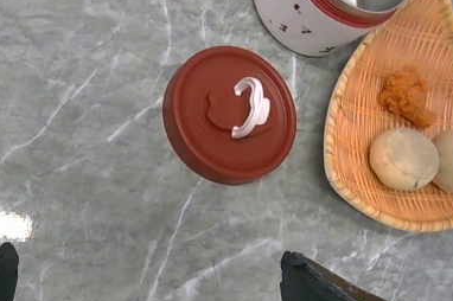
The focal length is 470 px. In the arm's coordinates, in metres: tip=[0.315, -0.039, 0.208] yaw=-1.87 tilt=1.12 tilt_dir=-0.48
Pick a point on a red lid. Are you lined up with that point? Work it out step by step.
Red lid: pixel (203, 109)
Where the gripper would land if lowered vertically: (64, 281)
Gap right in the picture: about 0.100 m
Gap up in the picture: about 0.138 m
Picture right, in the arm's axes = (cos(yaw), sin(yaw)) = (cos(-1.87), sin(-1.87)) = (-0.295, -0.956)
Picture up, in the arm's axes = (-sin(yaw), cos(yaw)) = (0.956, -0.295)
Move = gap right * picture right + gap up * picture up = 0.100 * (-0.295, -0.956) + 0.138 * (0.956, -0.295) = (0.102, -0.136) m
Target = tip + move = (0.315, -0.039) + (0.102, -0.136) = (0.417, -0.175) m
Length of the move = sqrt(0.102^2 + (-0.136)^2) = 0.170 m
Lined up (within 0.02 m)? 0.170 >= 0.02, so no
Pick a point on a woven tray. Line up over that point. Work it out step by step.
Woven tray: pixel (421, 36)
Where the gripper would land if lowered vertically: (64, 281)
Gap right in the picture: about 0.316 m
Gap up in the picture: about 0.237 m
Picture right, in the arm's axes = (cos(yaw), sin(yaw)) = (cos(-1.87), sin(-1.87)) = (-0.295, -0.956)
Picture up, in the arm's axes = (-sin(yaw), cos(yaw)) = (0.956, -0.295)
Move = gap right * picture right + gap up * picture up = 0.316 * (-0.295, -0.956) + 0.237 * (0.956, -0.295) = (0.133, -0.372) m
Target = tip + move = (0.315, -0.039) + (0.133, -0.372) = (0.448, -0.411) m
Length of the move = sqrt(0.133^2 + (-0.372)^2) = 0.395 m
Lined up before the move (within 0.02 m)? 0.395 >= 0.02, so no
